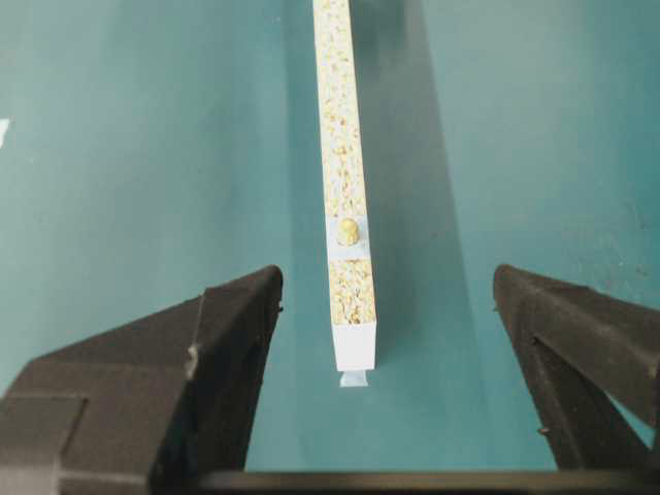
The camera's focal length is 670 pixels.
How far from the camera would you say the spot at pixel (168, 112) is?
Answer: It's about 0.337 metres away.
Give me the depth of the spot at pixel (112, 403).
Answer: 0.076 metres from the camera.
What distance is the spot at pixel (17, 320) from the camera at?
Answer: Estimated at 0.289 metres.
